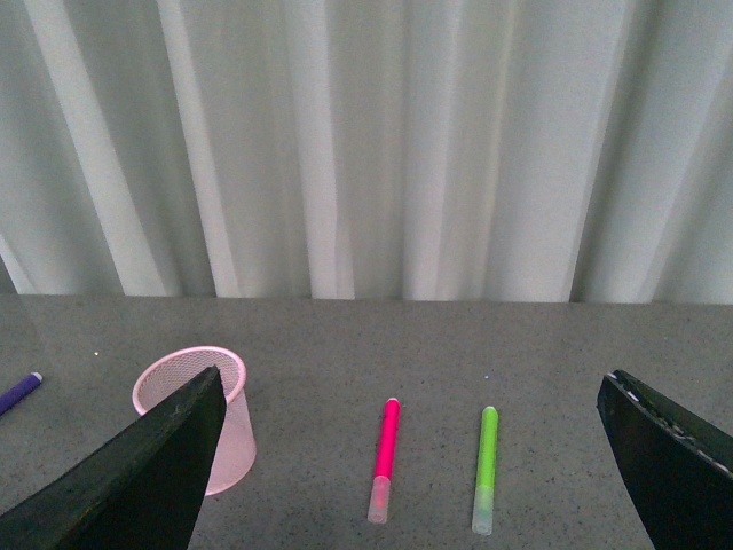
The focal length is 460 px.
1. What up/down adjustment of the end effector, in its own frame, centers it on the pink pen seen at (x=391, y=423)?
It's 0.267 meters down in the gripper's frame.
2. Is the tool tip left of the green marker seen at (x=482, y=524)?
Yes
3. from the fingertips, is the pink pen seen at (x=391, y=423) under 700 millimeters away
Yes
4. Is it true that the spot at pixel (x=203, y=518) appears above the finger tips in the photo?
No.
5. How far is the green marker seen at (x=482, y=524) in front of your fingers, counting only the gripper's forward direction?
It's 0.138 meters.
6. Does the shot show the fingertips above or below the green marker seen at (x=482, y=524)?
In the shot, the fingertips are above the green marker seen at (x=482, y=524).
